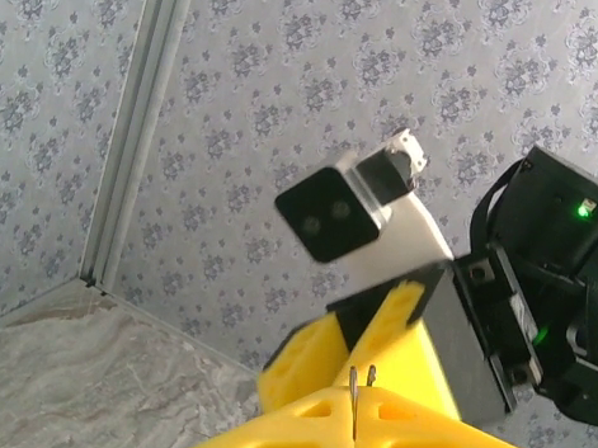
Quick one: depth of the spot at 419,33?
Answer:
Approx. 630 mm.
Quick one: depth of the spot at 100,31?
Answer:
Approx. 652 mm.
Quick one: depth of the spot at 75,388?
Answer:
Approx. 650 mm.
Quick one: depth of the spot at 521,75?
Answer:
Approx. 604 mm.
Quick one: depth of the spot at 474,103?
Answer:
Approx. 632 mm.
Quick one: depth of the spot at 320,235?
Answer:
Approx. 230 mm.
